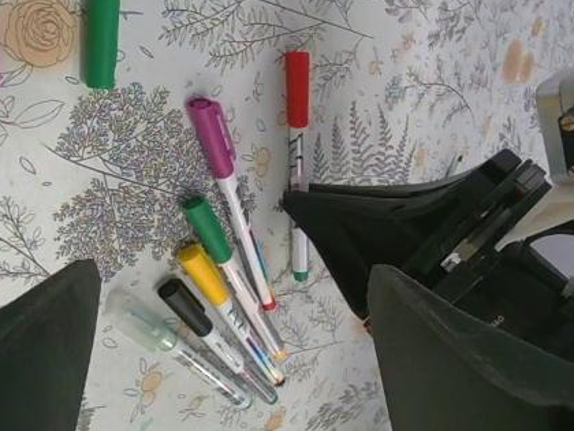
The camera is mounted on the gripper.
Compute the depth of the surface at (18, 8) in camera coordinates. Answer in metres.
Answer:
0.199 m
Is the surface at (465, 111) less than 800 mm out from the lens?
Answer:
yes
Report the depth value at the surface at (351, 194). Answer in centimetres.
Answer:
32.4 cm
